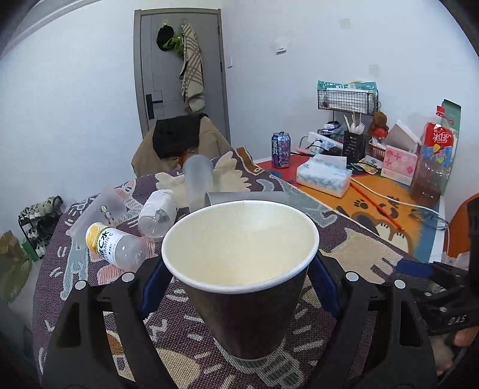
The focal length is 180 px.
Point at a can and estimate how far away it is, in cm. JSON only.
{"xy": [280, 141], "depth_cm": 56.2}
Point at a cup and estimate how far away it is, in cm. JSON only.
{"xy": [250, 291], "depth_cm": 6.3}
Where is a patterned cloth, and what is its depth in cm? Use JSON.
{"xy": [351, 249], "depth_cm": 26.4}
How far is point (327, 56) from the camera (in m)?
0.70
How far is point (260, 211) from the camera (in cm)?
12.5
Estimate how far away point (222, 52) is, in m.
1.49
